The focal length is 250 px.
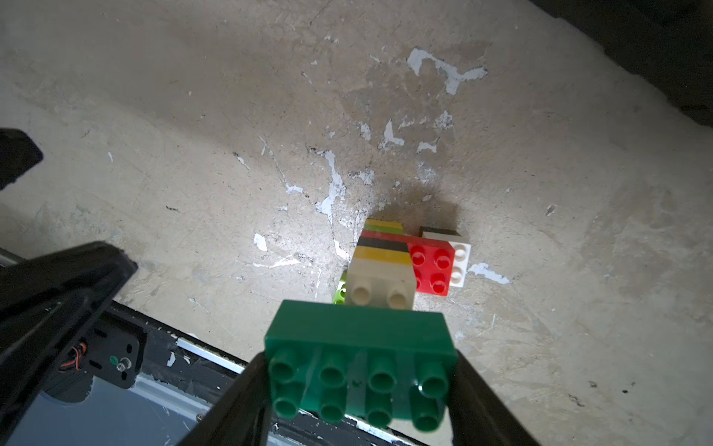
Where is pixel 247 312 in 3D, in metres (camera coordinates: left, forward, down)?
(0.110, 0.258, 0.087)

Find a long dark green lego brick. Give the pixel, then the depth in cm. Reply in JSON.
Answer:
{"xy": [359, 348], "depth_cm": 8.1}

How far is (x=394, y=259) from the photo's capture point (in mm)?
134

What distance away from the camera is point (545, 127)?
0.640 feet

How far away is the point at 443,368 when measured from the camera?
8.1cm

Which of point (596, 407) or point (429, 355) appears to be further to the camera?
point (596, 407)

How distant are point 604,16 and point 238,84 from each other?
25.8 cm

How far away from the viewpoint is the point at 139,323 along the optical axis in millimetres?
275

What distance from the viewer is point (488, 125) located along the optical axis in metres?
0.199

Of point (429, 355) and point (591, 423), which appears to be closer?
point (429, 355)

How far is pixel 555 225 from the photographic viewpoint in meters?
0.208

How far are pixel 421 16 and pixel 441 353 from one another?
21.6 centimetres

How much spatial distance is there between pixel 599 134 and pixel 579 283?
11.5cm

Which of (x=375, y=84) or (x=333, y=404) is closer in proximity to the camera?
(x=333, y=404)

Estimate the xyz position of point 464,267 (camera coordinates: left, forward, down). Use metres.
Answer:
(-0.084, 0.192, 0.032)

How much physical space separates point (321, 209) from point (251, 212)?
2.66 inches

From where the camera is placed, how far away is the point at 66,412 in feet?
1.005

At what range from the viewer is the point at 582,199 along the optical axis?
20.2cm
